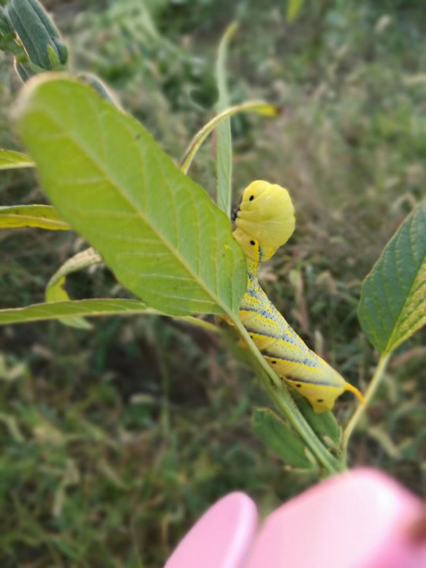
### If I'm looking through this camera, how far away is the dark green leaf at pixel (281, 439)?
That's 29.7 cm.

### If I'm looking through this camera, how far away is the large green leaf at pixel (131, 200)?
That's 20.6 cm.

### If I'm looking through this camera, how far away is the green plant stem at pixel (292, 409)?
That's 27.0 cm.

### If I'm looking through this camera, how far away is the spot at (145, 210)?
That's 21.1 cm.

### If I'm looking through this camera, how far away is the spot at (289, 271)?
That's 35.0 cm.

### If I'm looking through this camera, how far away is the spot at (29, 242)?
That's 38.9 cm.

